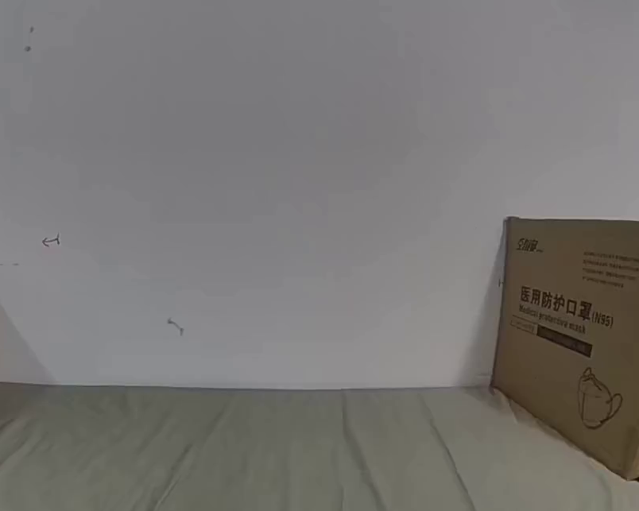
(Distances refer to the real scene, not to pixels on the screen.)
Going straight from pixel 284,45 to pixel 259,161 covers 32.4 centimetres.
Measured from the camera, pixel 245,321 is 114.3 centimetres away.
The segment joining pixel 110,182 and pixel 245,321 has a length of 50.1 centimetres.
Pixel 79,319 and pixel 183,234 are 36.1 centimetres apart.
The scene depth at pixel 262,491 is 64.9 centimetres.
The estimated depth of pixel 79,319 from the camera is 105.2 centimetres.
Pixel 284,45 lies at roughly 112.2 centimetres from the camera.
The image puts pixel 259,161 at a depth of 112.8 centimetres.
